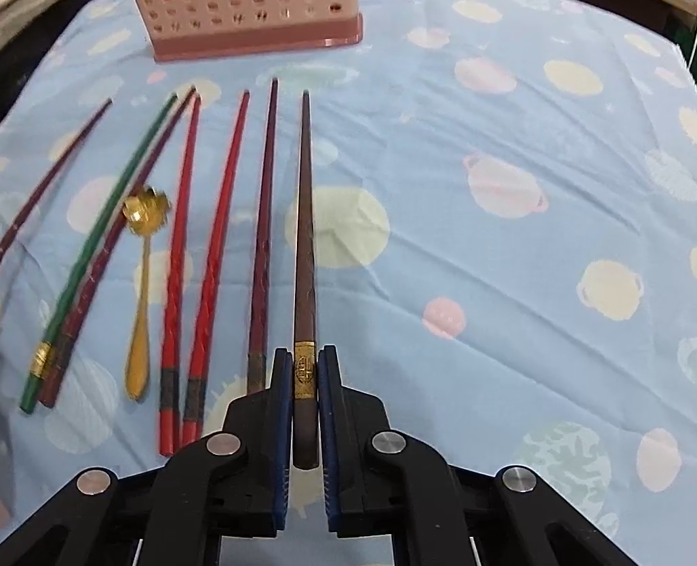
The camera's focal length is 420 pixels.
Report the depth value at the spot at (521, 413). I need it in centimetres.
Around 16.0 cm.

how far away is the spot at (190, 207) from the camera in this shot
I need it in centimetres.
Around 21.8 cm.

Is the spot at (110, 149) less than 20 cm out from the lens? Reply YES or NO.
NO.

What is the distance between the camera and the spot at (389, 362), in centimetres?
Around 17.4 cm.

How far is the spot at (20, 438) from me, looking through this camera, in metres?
Around 0.153 m.

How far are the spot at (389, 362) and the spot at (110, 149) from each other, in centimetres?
Around 23.4 cm.

